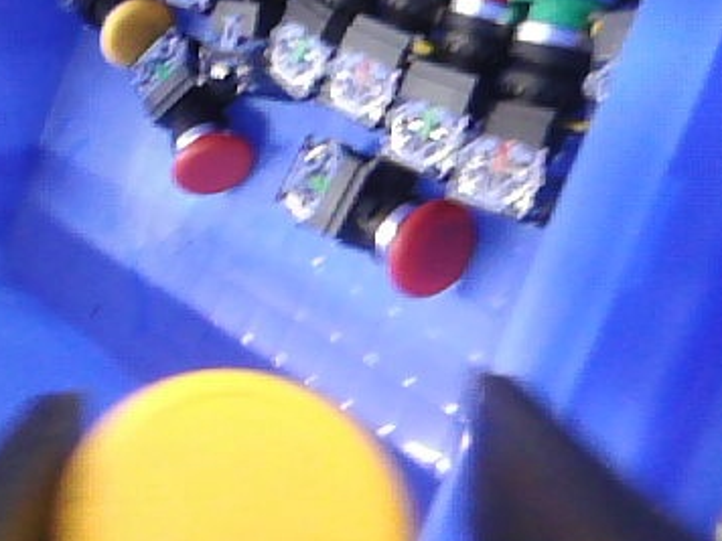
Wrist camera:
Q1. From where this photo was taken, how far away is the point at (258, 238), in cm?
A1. About 44.3 centimeters

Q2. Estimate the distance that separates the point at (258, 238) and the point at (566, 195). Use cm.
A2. About 27.2 centimeters

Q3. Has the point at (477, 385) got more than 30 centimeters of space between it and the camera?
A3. Nope

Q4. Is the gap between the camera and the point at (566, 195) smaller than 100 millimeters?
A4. Nope

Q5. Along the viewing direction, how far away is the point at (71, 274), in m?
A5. About 0.514 meters

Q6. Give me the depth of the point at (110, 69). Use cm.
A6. About 53.2 centimeters

